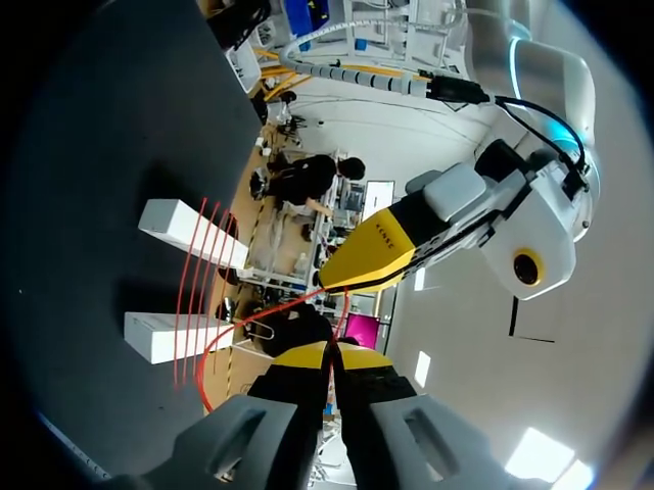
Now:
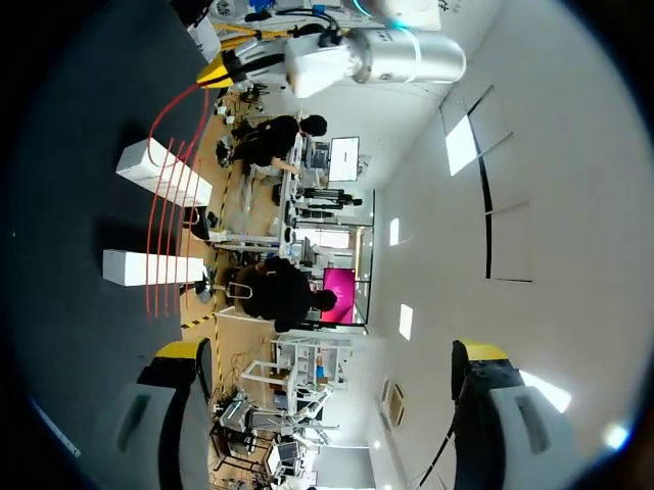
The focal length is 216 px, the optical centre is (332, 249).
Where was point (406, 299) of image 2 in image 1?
[425, 347]
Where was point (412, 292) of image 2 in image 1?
[432, 340]
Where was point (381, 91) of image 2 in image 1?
[419, 134]
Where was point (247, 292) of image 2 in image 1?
[269, 333]
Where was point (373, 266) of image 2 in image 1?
[395, 310]
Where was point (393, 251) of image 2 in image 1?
[417, 297]
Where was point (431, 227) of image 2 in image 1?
[458, 277]
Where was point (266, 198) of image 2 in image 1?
[295, 234]
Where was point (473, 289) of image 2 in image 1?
[493, 344]
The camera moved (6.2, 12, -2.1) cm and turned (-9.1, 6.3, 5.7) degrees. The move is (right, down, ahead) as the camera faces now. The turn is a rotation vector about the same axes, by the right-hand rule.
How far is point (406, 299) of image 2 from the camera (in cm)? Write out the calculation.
Same point in image 1: (425, 347)
Lens distortion: too large to triangulate
Depth ≈ 377.8 cm
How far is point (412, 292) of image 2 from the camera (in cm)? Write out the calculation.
Same point in image 1: (432, 340)
Lens distortion: too large to triangulate
Depth ≈ 353.4 cm
